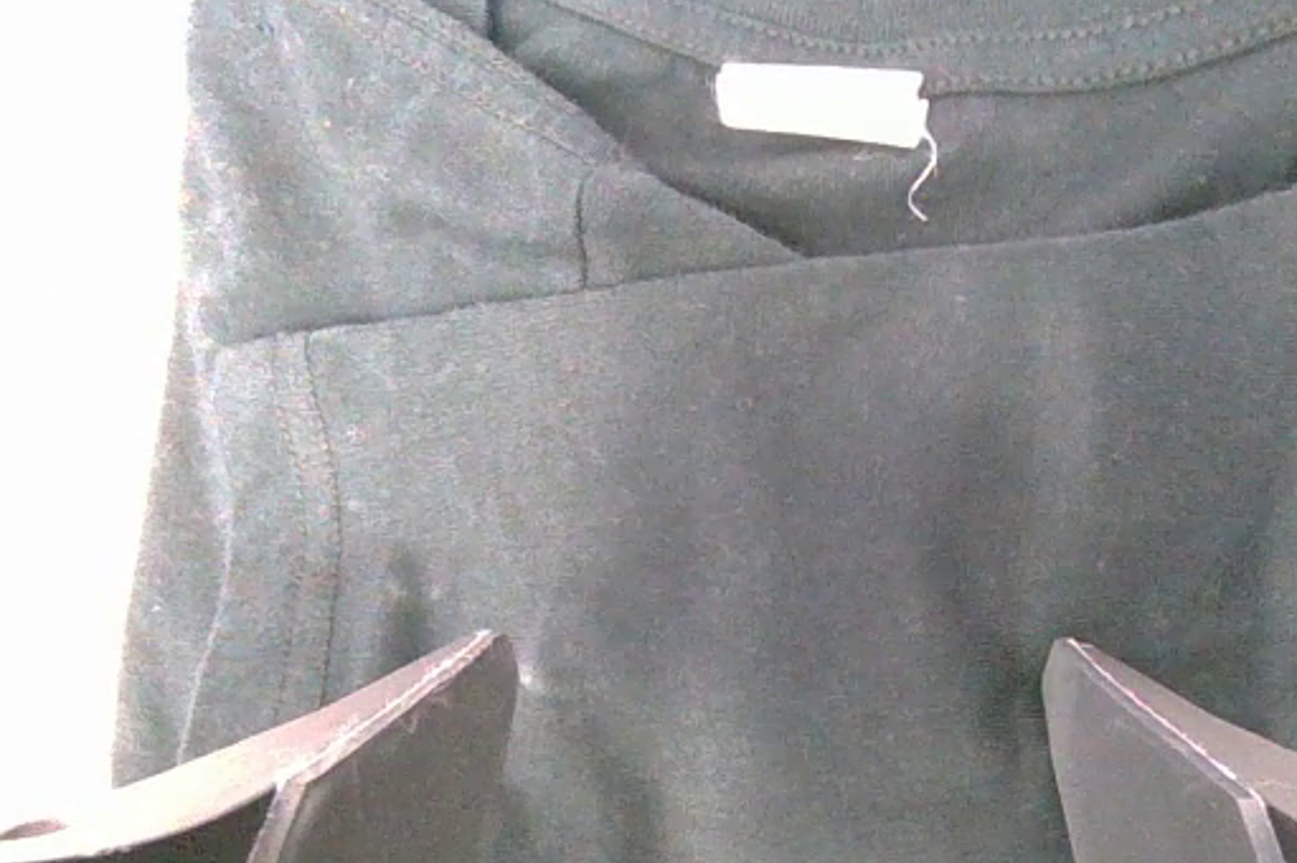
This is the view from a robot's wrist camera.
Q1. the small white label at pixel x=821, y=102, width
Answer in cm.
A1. 1.0 cm

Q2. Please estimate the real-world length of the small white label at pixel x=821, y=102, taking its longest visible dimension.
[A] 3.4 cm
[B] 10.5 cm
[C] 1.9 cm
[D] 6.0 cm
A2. [A] 3.4 cm

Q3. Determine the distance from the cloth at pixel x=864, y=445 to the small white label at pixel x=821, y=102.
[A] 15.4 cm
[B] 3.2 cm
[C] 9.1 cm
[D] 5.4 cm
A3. [D] 5.4 cm

